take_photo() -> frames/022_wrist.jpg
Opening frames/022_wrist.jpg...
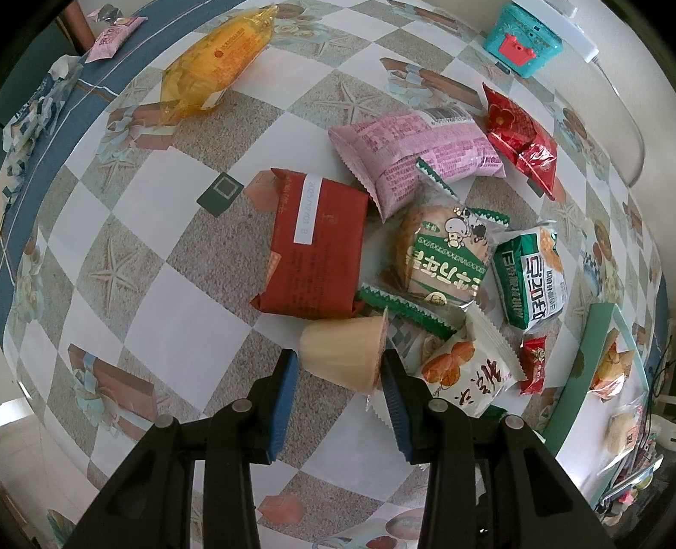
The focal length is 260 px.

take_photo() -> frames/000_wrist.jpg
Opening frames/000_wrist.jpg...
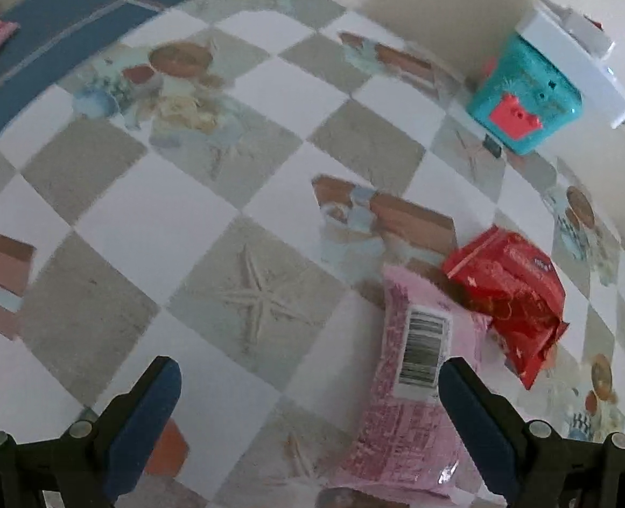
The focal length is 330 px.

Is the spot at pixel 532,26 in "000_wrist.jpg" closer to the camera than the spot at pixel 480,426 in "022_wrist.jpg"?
No.
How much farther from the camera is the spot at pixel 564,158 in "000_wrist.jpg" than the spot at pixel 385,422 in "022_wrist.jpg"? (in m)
0.148 m.
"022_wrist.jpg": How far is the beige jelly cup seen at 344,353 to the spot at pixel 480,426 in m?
0.063 m.
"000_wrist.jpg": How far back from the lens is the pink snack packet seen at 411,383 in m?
0.123 m.
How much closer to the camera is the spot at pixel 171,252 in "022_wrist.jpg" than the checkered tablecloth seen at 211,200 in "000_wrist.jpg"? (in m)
0.031 m.
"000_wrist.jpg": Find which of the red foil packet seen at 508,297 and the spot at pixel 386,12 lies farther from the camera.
The spot at pixel 386,12.
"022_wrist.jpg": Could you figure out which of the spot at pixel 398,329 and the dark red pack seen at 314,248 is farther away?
The spot at pixel 398,329.
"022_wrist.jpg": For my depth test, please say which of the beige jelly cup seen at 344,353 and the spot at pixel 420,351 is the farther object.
The spot at pixel 420,351.
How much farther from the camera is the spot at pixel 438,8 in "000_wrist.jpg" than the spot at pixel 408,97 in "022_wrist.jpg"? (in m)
0.078 m.
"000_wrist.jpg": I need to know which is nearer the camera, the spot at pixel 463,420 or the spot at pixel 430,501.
The spot at pixel 463,420.
